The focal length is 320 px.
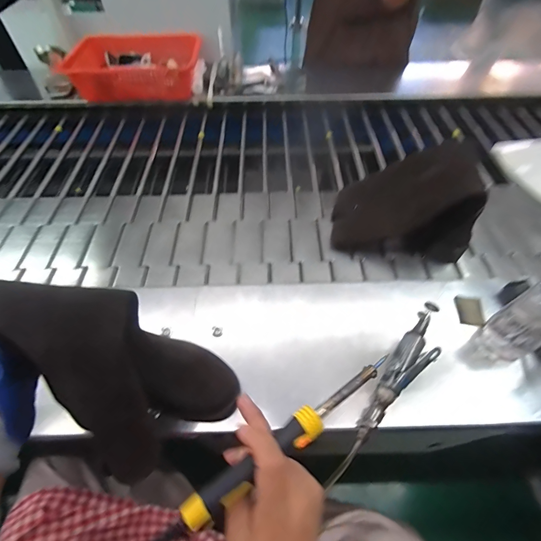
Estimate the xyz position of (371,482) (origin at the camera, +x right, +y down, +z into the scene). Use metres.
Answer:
(0.331, 0.698, 1.062)

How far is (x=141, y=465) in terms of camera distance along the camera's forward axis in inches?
16.05

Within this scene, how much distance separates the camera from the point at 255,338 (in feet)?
1.798

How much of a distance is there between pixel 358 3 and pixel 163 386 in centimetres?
114.5

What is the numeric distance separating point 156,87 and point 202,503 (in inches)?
45.44

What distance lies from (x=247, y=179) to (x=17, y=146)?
2.493ft

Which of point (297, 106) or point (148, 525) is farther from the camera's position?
point (297, 106)

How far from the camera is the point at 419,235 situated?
2.159 ft

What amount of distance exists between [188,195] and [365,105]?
670 mm

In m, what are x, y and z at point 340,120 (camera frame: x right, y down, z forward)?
(0.227, -0.490, 1.057)

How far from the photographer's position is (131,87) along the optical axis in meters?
1.046

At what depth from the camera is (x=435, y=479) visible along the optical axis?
3.435ft

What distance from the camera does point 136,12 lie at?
1.225 metres

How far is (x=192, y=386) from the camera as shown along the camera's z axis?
439 millimetres

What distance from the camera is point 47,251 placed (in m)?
0.741

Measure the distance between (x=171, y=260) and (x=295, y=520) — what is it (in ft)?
1.809

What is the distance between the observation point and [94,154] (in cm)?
102.5

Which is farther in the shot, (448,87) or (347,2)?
(448,87)

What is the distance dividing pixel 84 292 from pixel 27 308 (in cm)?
5.5

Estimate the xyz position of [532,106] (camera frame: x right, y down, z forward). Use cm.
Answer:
(85.9, -53.8, 105.9)

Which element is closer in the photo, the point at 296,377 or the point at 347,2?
the point at 296,377

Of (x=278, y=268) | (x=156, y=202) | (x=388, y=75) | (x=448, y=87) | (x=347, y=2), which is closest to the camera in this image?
(x=278, y=268)

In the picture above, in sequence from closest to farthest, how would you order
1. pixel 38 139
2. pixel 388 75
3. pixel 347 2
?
1. pixel 347 2
2. pixel 38 139
3. pixel 388 75
